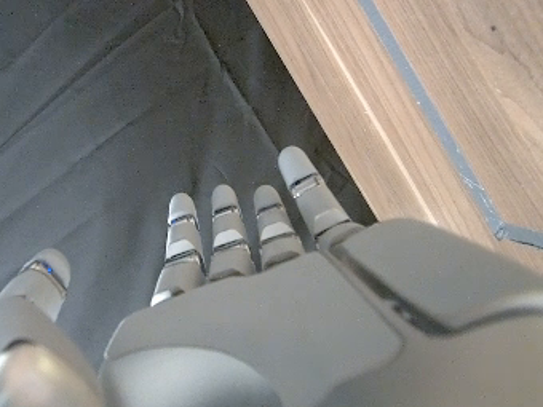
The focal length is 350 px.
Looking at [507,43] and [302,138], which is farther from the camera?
[302,138]

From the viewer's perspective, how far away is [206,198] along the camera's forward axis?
58.9 centimetres

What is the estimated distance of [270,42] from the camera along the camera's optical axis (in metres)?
0.595

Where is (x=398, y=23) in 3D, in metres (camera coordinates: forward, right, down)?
(0.302, 0.089, -0.126)

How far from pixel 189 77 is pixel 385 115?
1.014 feet

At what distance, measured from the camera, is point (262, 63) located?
59.4 cm

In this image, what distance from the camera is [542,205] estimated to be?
30.1 centimetres

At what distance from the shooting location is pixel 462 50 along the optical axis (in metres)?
0.271

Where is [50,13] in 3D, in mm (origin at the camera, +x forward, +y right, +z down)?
(486, -348, -280)

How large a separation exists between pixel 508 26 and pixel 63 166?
54.5 cm

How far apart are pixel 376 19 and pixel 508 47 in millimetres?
107

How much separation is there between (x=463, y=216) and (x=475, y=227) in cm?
1.2

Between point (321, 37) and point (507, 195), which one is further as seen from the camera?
point (321, 37)

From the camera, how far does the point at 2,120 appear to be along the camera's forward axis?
0.487m

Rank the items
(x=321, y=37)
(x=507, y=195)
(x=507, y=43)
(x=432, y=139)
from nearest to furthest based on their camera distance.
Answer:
(x=507, y=43) < (x=507, y=195) < (x=432, y=139) < (x=321, y=37)

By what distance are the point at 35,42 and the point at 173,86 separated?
233mm

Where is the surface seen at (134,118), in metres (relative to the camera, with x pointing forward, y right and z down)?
(0.541, -0.222, -0.128)

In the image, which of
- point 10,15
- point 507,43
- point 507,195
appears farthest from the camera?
point 10,15

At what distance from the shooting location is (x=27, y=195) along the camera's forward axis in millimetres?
510

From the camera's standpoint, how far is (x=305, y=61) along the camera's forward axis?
0.486 meters

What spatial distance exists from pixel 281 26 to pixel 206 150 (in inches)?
8.04

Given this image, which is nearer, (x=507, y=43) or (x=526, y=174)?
(x=507, y=43)

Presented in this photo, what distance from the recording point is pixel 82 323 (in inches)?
21.70
